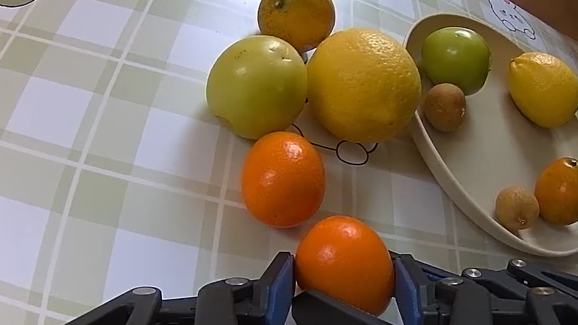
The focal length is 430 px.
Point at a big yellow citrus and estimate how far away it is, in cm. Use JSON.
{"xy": [362, 86], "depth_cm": 18.0}
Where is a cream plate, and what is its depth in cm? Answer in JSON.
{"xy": [478, 166], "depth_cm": 25.1}
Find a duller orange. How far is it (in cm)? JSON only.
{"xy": [296, 13], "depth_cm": 20.1}
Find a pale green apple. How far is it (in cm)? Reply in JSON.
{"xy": [257, 86], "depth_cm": 16.3}
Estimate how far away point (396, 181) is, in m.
0.219
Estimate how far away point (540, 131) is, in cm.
30.9
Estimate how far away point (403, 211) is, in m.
0.211
